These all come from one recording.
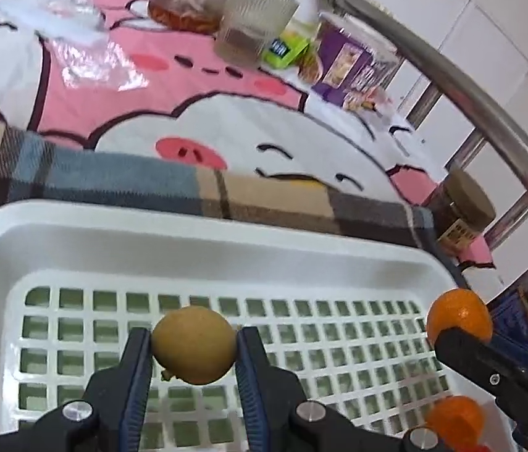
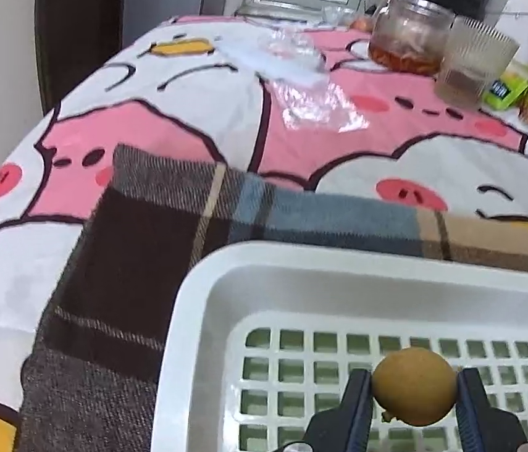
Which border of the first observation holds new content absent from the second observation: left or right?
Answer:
Right
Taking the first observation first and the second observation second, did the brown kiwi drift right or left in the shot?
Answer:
Right
